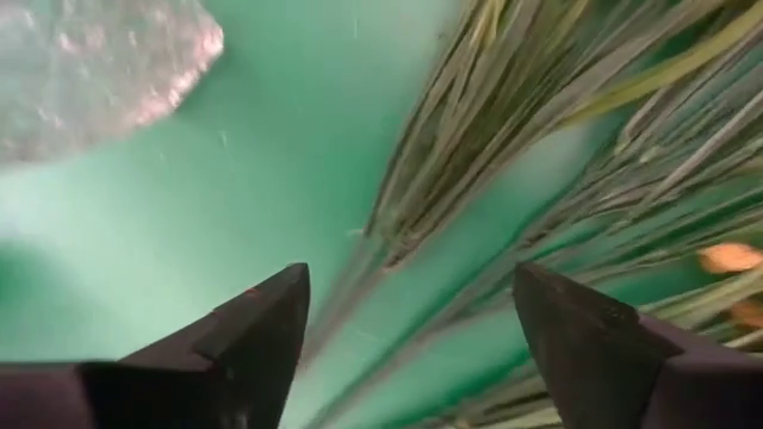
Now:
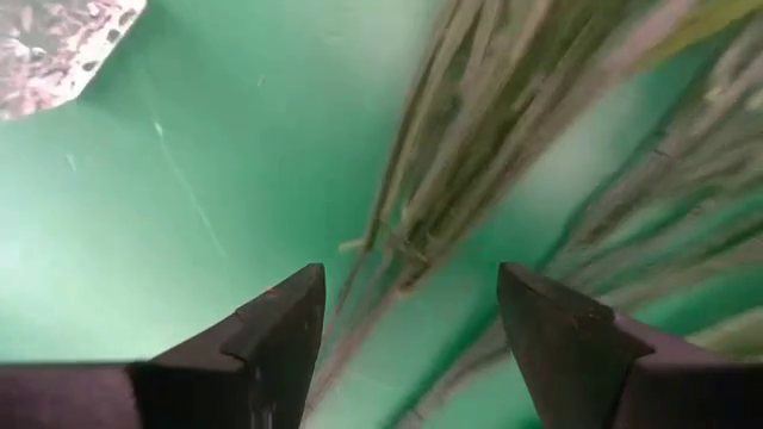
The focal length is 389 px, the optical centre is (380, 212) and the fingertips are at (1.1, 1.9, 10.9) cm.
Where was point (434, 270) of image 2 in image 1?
[414, 254]
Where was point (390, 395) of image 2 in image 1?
[376, 344]
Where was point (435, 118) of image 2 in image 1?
[420, 147]
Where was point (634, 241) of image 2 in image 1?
[574, 243]
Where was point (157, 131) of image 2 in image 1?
[223, 140]
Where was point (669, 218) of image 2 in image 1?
[596, 231]
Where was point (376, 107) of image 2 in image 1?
[383, 129]
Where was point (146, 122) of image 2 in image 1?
[215, 133]
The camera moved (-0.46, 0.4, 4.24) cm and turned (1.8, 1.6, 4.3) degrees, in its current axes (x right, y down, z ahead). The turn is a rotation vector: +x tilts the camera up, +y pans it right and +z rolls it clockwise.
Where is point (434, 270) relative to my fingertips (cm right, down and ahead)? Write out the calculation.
Same point in image 1: (414, 254)
Lens distortion: small
With the camera's turn undone = (414, 254) rotated by (-1.8, -1.6, -4.3) degrees = (407, 264)
Parallax in x = 407 − 434 = -27 px
Pixels from centre = 407 − 380 = 27 px
Depth = (focal length × move right − pixels from centre × move ahead) ÷ parallax = (389 × (-0.46) − 27 × 4.24) ÷ (-27) = (-178.94 − 114.48) ÷ (-27) = -293.42 ÷ (-27) = 10.9 cm
Right of the camera = (x − centre x) × depth ÷ focal length = (434 − 380) × 10.9 ÷ 389 = 1.5 cm
Down from the camera = (y − centre y) × depth ÷ focal length = (270 − 212) × 10.9 ÷ 389 = 1.6 cm
Offset = (right, down, depth) − fingertips = (1.5, 1.6, 10.9) − (1.1, 1.9, 10.9) = (0.4, -0.3, 0.0) cm
Between the fingers? yes
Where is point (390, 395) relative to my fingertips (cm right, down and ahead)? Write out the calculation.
Same point in image 1: (376, 344)
Lens distortion: small
With the camera's turn undone = (376, 344) rotated by (-1.8, -1.6, -4.3) degrees = (376, 358)
Parallax in y = 358 − 395 = -37 px
Pixels from centre = 358 − 212 = 146 px
Depth = (focal length × move down − pixels from centre × move ahead) ÷ parallax = (389 × 0.4 − 146 × 4.24) ÷ (-37) = (155.6 − 619.04) ÷ (-37) = -463.44 ÷ (-37) = 12.5 cm
Right of the camera = (x − centre x) × depth ÷ focal length = (390 − 380) × 12.5 ÷ 389 = 0.3 cm
Down from the camera = (y − centre y) × depth ÷ focal length = (395 − 212) × 12.5 ÷ 389 = 5.9 cm
Offset = (right, down, depth) − fingertips = (0.3, 5.9, 12.5) − (1.1, 1.9, 10.9) = (-0.8, 4.0, 1.6) cm
Between the fingers? no
